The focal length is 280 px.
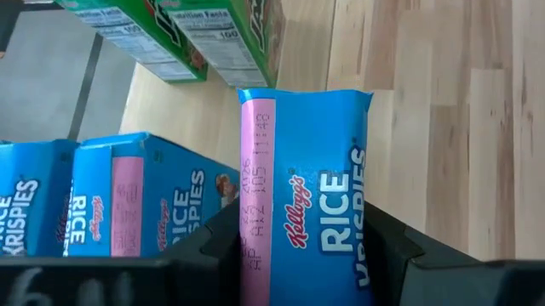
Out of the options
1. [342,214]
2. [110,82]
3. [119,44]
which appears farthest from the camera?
[110,82]

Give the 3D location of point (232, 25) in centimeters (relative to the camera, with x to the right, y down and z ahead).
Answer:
(-2.3, -7.2, 15.3)

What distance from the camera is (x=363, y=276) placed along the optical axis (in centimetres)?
6.9

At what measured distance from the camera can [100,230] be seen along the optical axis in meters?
0.10

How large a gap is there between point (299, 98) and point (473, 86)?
36.2 cm

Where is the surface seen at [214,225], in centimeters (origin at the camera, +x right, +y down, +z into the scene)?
(-1.6, 1.9, 7.3)

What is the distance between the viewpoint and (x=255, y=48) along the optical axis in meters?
0.18

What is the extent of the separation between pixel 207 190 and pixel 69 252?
69 millimetres

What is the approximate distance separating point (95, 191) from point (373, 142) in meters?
0.32

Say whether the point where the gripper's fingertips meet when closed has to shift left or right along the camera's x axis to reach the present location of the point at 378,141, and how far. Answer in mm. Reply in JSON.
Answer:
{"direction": "right", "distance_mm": 124}

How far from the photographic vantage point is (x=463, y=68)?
34.5 centimetres

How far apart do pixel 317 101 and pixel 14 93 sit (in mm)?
2459

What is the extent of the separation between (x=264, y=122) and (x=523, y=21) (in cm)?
43.8

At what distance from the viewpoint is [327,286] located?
0.07m

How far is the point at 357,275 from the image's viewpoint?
68 millimetres

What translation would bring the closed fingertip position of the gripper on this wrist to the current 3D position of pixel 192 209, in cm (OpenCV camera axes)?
(-5.2, 0.9, 3.2)

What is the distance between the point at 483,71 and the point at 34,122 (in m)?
2.22

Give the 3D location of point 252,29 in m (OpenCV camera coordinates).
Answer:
(-0.013, -0.078, 0.170)

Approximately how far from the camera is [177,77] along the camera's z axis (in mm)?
253

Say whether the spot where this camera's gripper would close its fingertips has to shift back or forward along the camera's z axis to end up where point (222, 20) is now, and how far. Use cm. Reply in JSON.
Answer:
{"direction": "forward", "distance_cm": 4.0}

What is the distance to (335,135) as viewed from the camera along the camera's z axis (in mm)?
72

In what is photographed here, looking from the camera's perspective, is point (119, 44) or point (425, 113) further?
point (425, 113)

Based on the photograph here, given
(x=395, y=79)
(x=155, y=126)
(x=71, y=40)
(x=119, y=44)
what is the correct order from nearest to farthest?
(x=119, y=44), (x=155, y=126), (x=395, y=79), (x=71, y=40)

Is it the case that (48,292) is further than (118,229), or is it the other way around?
(118,229)

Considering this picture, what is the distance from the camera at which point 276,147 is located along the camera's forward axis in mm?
73

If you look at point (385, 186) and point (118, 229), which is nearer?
point (118, 229)

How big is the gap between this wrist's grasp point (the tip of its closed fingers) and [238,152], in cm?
13.4
